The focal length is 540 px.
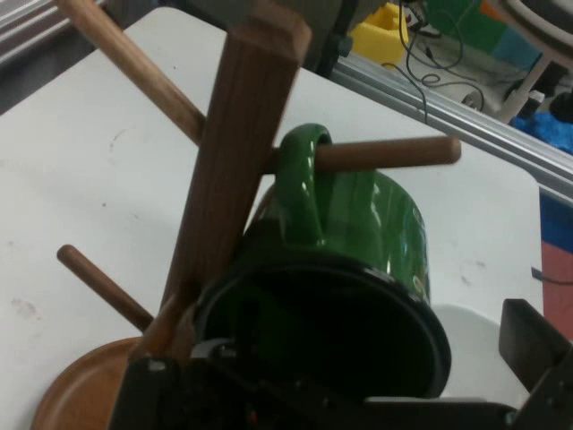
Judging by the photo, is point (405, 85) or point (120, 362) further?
point (405, 85)

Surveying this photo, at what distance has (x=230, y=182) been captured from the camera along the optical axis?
7.16 inches

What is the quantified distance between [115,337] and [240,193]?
28.4 cm

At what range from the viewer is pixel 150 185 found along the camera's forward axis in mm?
545

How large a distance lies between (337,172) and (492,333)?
0.33 metres

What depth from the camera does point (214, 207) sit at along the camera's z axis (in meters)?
0.19

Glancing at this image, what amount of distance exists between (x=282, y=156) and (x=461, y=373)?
363 mm

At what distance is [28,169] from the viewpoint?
511 millimetres

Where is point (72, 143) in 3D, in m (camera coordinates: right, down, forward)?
(-0.217, -0.071, 0.553)

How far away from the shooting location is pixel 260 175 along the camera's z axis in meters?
0.18

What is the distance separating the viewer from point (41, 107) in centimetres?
57.5

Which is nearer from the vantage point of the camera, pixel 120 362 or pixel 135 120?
pixel 120 362

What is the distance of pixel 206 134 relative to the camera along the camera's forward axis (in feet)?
0.57

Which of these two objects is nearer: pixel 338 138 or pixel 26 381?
pixel 26 381

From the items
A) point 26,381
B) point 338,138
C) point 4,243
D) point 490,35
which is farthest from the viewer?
point 490,35

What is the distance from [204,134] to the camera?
0.575ft

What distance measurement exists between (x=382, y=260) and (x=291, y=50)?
7.1 centimetres

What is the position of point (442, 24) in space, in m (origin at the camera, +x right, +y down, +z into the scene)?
(0.739, -0.903, 2.596)

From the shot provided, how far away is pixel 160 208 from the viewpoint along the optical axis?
52.8 cm

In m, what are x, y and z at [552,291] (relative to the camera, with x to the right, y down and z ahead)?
(0.579, 0.169, 1.193)

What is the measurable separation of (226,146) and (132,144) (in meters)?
0.43

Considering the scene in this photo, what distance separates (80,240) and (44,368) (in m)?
0.12

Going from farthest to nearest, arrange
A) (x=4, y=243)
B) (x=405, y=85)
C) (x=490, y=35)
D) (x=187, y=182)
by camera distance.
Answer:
(x=490, y=35)
(x=405, y=85)
(x=187, y=182)
(x=4, y=243)
